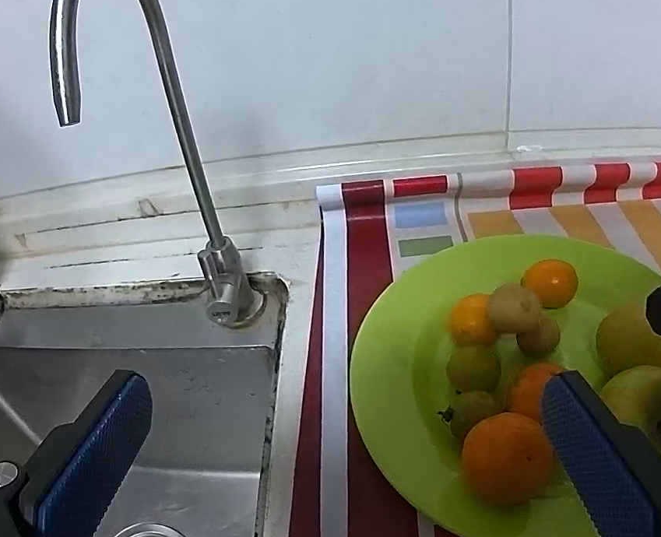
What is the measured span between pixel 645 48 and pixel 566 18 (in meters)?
0.082

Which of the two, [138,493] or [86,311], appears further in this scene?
[86,311]

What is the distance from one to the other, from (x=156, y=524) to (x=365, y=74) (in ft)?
1.081

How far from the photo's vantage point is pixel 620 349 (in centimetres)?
21.3

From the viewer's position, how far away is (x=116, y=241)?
41.0 cm

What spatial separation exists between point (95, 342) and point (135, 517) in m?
0.160

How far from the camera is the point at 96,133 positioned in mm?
362

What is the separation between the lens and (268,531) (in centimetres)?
20.9

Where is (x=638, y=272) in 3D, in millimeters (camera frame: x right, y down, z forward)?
(206, 6, 275)

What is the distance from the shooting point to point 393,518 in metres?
0.205

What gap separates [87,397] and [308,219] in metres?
0.227

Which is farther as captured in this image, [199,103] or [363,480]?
[199,103]

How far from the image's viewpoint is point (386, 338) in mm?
272

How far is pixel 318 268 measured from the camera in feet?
1.172

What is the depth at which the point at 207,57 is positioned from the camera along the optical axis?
0.324 metres

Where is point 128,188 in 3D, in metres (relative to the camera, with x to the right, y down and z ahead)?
(-0.180, -0.069, 0.393)

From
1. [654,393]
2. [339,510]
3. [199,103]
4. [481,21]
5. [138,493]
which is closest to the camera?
[654,393]
